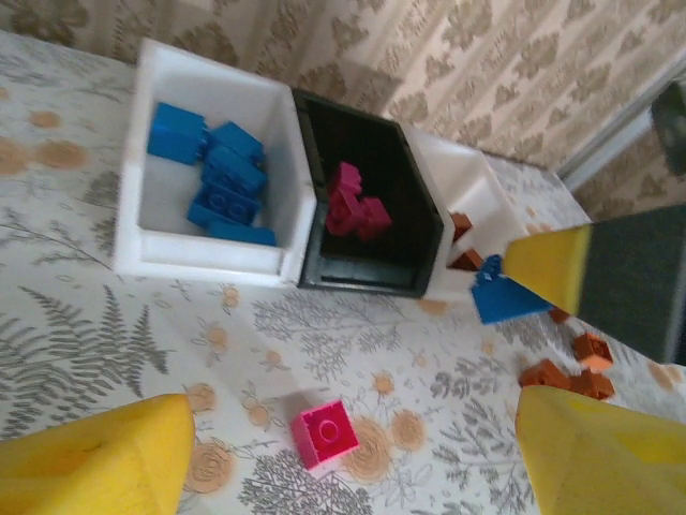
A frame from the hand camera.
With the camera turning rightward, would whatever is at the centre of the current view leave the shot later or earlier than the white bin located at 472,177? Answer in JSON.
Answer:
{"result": "earlier"}
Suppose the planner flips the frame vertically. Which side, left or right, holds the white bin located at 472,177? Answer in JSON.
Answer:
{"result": "right"}
